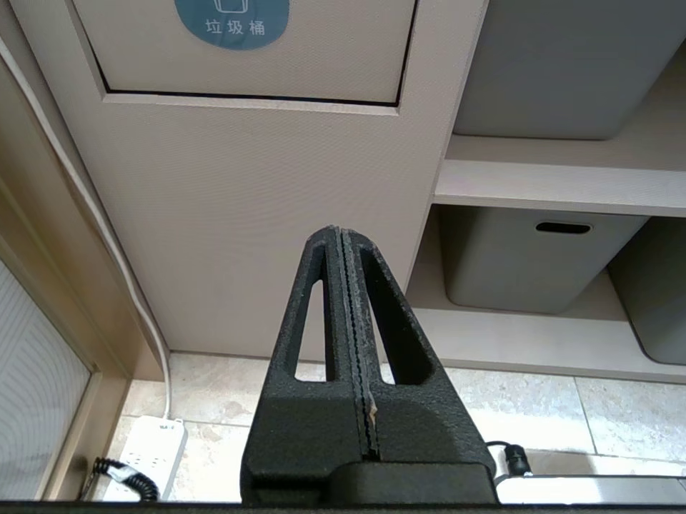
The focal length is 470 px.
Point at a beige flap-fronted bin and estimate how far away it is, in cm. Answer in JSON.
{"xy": [331, 59], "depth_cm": 44.9}
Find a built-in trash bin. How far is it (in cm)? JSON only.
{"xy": [684, 268], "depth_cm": 77.3}
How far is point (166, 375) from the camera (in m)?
0.866
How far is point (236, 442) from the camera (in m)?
0.840
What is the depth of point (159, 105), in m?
0.483
